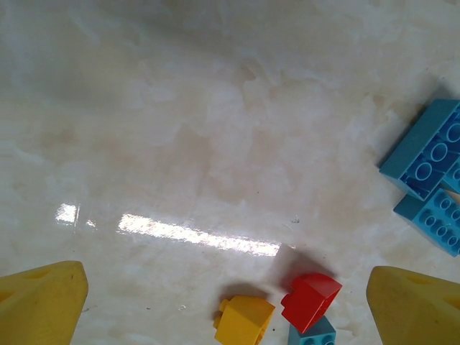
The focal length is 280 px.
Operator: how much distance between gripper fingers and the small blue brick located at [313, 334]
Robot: The fingertips are 17.3 centimeters from the small blue brick located at [313, 334].
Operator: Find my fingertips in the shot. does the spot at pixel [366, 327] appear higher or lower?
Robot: The spot at pixel [366, 327] is lower in the shot.
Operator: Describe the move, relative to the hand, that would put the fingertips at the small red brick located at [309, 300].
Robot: 5.7 centimeters right, 9.3 centimeters down and 6.9 centimeters forward.
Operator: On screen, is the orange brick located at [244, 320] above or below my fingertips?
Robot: In the shot, the orange brick located at [244, 320] is below the fingertips.
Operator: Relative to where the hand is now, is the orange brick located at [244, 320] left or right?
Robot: Confirmed: right.
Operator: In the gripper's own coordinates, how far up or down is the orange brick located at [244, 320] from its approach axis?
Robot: 10.6 centimeters down in the wrist view.
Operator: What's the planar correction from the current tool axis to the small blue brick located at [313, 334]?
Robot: The in-plane displacement from the gripper axis to the small blue brick located at [313, 334] amounts to 6.8 centimeters right and 14.0 centimeters down.
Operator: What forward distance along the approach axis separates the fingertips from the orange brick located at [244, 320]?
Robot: Approx. 6.3 centimeters.
